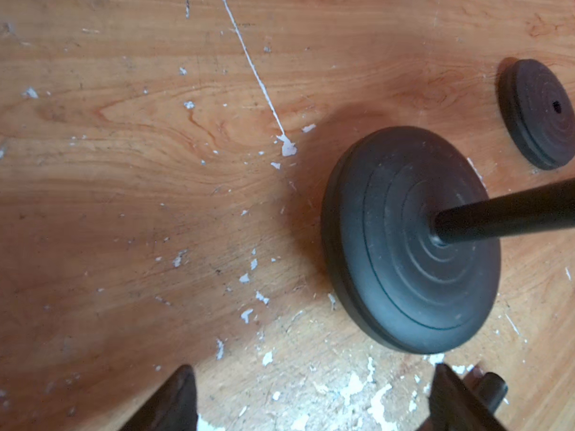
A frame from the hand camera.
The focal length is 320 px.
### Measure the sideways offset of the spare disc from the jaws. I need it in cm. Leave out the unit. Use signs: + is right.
22.0

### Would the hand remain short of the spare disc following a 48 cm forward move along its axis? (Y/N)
N

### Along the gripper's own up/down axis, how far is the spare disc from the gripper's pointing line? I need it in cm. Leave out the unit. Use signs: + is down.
-1.8

